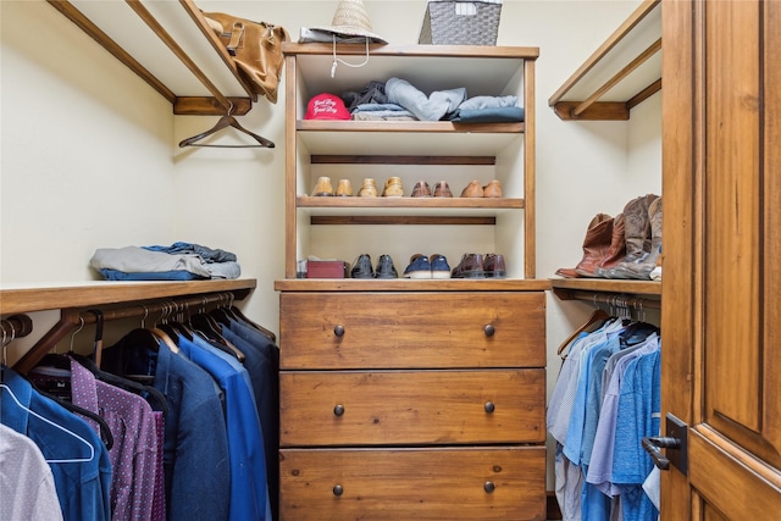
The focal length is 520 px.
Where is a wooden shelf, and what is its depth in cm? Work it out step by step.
Location: (413, 286)
Opposite edges: (273, 286), (549, 286)
Apparent size = 549 - 273 = 276 px
True size ≈ 93.4 cm
Depth = focal length · true size / apparent size = 520 · 93.4 / 276 = 176.0 cm
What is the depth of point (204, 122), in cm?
233.2
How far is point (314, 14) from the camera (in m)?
2.344
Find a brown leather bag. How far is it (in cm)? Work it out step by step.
Location: (253, 50)
Opposite edges: (222, 12), (278, 84)
Apparent size = √((278 - 222)² + (84 - 12)²) = 91 px
True size ≈ 36.7 cm
Depth = focal length · true size / apparent size = 520 · 36.7 / 91 = 209.7 cm
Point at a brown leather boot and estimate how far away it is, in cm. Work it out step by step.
Location: (635, 239)
Opposite edges: (626, 277), (648, 194)
Apparent size = √((648 - 626)² + (277 - 194)²) = 86 px
True size ≈ 30.7 cm
Depth = focal length · true size / apparent size = 520 · 30.7 / 86 = 185.6 cm
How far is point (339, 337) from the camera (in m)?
1.751
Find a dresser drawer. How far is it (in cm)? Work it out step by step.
Location: (411, 331)
Opposite edges: (280, 331), (543, 328)
Apparent size = √((543 - 280)² + (331 - 328)²) = 263 px
True size ≈ 89.1 cm
Depth = focal length · true size / apparent size = 520 · 89.1 / 263 = 176.2 cm
